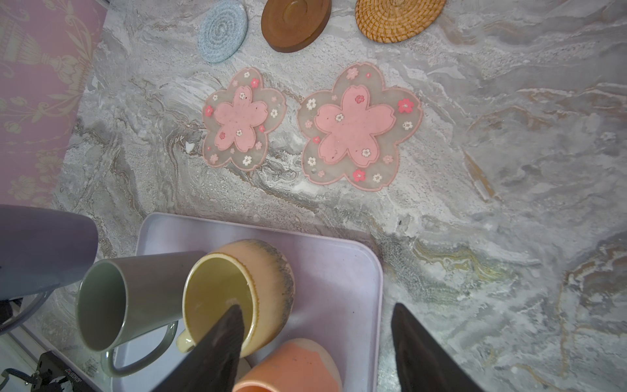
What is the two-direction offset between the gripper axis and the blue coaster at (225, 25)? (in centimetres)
Aligning the claw with the blue coaster at (225, 25) in the tool frame takes 15cm left and 15cm up.
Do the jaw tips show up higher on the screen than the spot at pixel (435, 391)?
Yes.
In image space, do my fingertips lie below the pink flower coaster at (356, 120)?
Yes.
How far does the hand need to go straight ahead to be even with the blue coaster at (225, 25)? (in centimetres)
The approach-axis offset between the TCP and the blue coaster at (225, 25) is 39cm.
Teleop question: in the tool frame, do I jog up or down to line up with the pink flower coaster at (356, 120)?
In the gripper's frame, the vertical direction toward the pink flower coaster at (356, 120) is up.
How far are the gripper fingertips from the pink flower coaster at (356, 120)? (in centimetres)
Right now, the pink flower coaster at (356, 120) is 23cm from the gripper tips.
